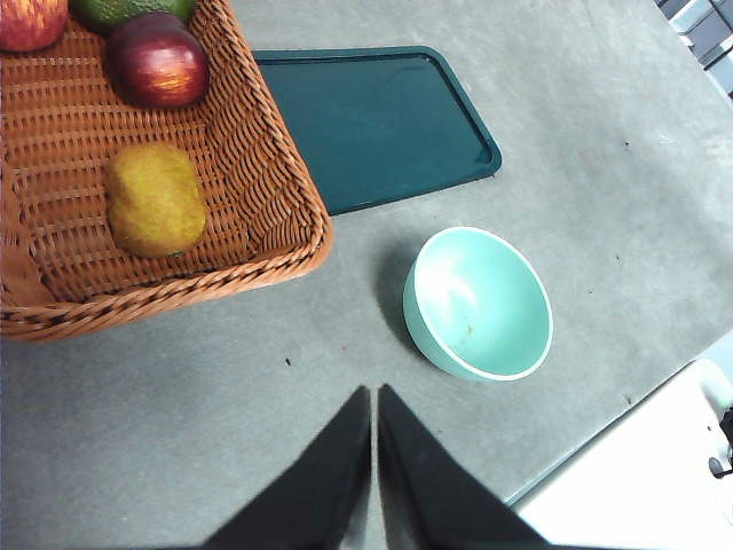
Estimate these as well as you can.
closer to TCP (the plate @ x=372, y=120/the golden fruit): the golden fruit
pre-approach end effector alignment for the dark red fruit: left 5.5 inches / up 3.3 inches
left or right from the gripper to the wicker basket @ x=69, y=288: left
TCP to the wicker basket along tool axis: 6.9 inches
